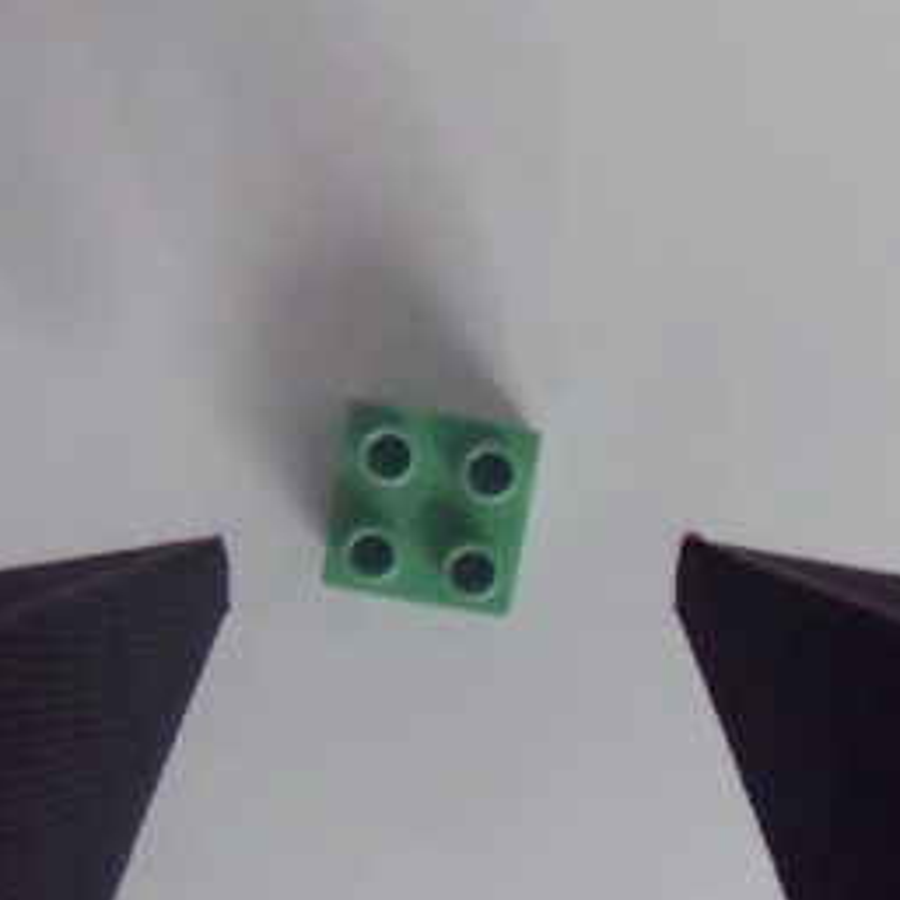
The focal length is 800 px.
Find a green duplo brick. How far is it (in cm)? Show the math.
Position in the image: (432, 506)
Opposite edges: (334, 490), (523, 524)
Span in pixels = sqrt((523 - 334)**2 + (524 - 490)**2) = 192 px
Real span ~ 3.1 cm
Distance = focal length * real span / span in pixels = 800 * 3.1 / 192 = 12.9 cm
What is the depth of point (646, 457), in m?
0.145
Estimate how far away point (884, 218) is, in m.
0.149
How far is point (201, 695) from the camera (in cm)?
14.1
